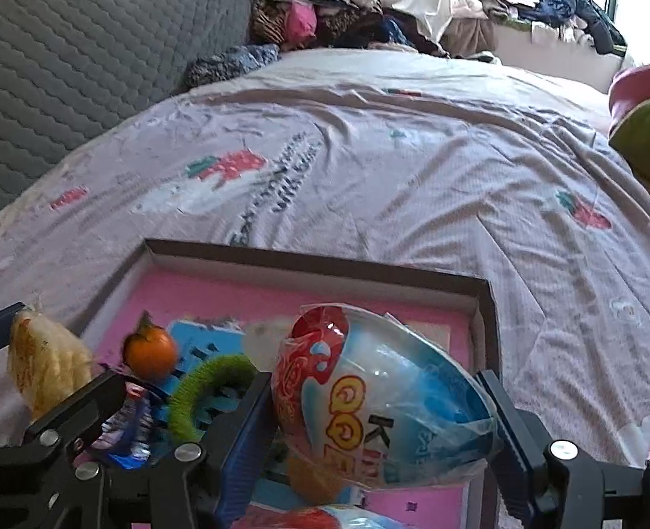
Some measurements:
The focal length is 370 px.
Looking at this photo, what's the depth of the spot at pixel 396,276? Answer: 10.3 inches from the camera.
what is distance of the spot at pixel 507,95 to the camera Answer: 30.5 inches.
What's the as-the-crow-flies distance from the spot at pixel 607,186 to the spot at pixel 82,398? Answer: Just about 21.7 inches.
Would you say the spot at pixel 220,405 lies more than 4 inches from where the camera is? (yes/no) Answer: Yes.
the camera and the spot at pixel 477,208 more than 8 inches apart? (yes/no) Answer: Yes.
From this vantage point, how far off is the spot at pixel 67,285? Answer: Depth: 12.4 inches.
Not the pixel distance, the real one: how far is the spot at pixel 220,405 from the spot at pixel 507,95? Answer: Best guess: 36.3 inches.
